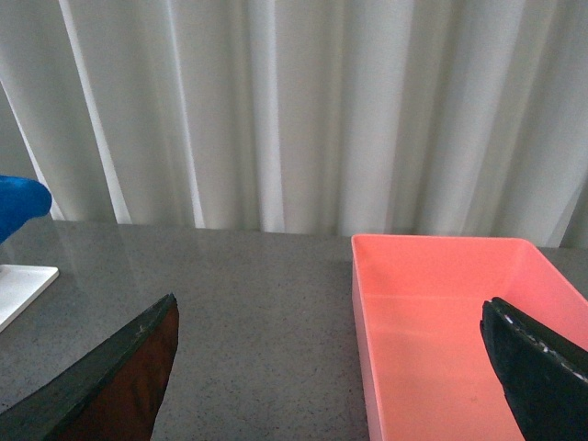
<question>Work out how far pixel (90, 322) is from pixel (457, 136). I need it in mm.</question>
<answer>The Euclidean distance from pixel (90, 322) to pixel (457, 136) measures 629 mm.</answer>
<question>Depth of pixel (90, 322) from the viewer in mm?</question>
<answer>Pixel (90, 322) is at a depth of 506 mm.</answer>
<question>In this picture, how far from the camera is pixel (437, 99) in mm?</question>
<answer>From the look of it, pixel (437, 99) is 596 mm from the camera.</answer>
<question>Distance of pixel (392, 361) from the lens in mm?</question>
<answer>In camera coordinates, pixel (392, 361) has a depth of 440 mm.</answer>
